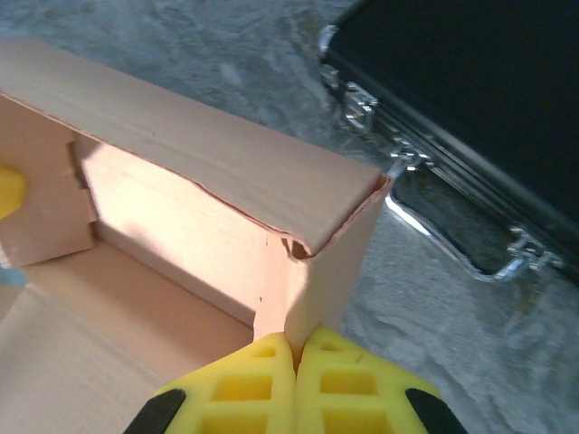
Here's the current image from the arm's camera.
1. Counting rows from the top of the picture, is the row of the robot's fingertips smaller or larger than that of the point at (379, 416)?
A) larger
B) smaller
B)
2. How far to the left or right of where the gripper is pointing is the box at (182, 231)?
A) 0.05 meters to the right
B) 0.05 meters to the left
B)
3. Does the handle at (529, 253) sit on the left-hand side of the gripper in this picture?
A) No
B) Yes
A)
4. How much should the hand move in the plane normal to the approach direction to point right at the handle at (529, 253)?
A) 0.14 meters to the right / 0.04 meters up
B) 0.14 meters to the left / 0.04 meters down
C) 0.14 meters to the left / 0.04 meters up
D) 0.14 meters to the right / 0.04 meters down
D)
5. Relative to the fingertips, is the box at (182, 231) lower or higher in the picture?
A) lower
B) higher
B)
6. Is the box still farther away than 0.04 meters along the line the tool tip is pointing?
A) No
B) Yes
B)
